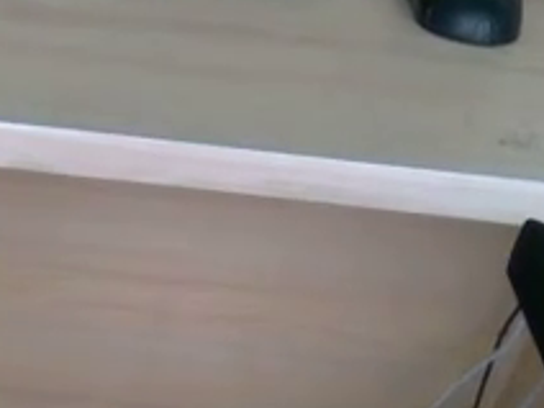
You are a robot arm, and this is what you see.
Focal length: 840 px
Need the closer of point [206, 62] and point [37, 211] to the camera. Looks like point [206, 62].
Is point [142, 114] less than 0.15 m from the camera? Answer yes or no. No
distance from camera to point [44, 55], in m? It's roughly 0.331 m from the lens.
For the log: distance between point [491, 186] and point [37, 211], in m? Looks like 0.555 m.
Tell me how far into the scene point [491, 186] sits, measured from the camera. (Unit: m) That's 0.301 m.
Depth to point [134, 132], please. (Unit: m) 0.289 m or so.
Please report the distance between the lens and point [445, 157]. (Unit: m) It's roughly 0.310 m from the lens.
